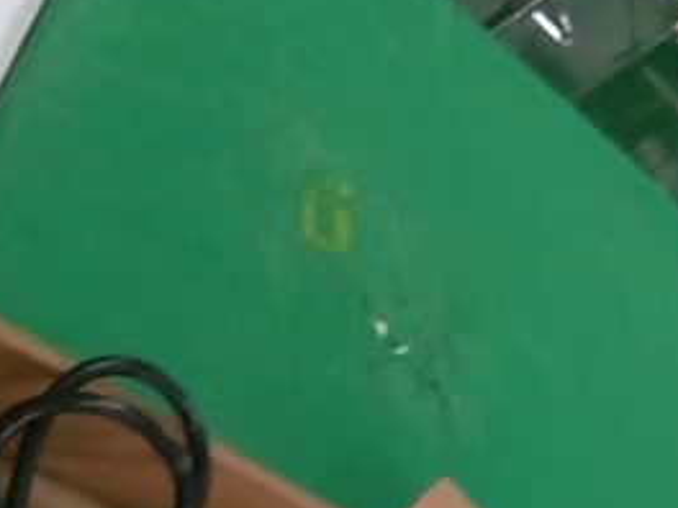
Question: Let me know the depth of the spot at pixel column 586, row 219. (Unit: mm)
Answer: 765

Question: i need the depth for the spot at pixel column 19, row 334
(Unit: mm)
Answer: 291

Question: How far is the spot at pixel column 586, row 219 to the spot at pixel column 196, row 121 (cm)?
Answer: 36.7

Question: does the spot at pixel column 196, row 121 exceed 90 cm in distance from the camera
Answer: Nope

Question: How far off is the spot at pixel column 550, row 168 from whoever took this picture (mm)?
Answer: 759

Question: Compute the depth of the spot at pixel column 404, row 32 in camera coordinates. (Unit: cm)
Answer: 69.9

